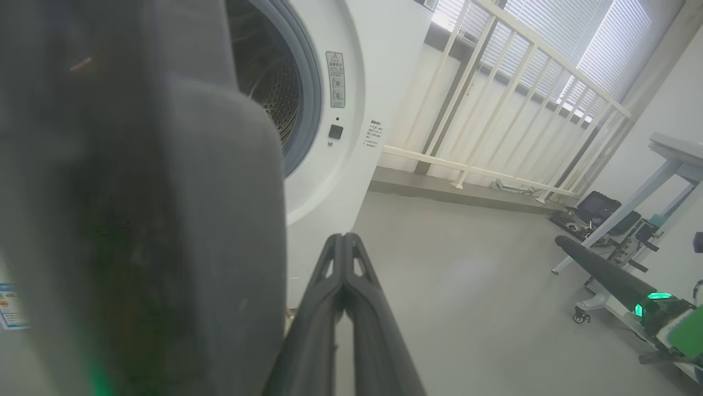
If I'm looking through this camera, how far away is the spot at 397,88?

About 16.6 inches.

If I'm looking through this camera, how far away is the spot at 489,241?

About 50.4 inches.

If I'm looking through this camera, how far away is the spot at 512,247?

About 51.2 inches.

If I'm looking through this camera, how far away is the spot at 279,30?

About 13.3 inches.

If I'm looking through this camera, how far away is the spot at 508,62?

About 51.6 inches.

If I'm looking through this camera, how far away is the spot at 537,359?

About 28.6 inches.

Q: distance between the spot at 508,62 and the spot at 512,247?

Close to 35.9 inches.

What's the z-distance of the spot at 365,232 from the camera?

40.5 inches.

